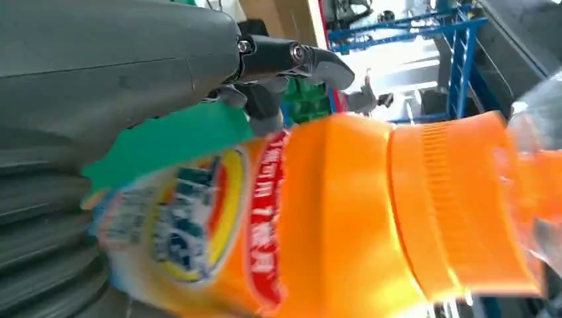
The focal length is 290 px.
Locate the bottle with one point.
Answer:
[319, 219]

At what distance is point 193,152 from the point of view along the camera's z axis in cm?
61.1

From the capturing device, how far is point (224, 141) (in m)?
0.761

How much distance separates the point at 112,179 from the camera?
405 millimetres
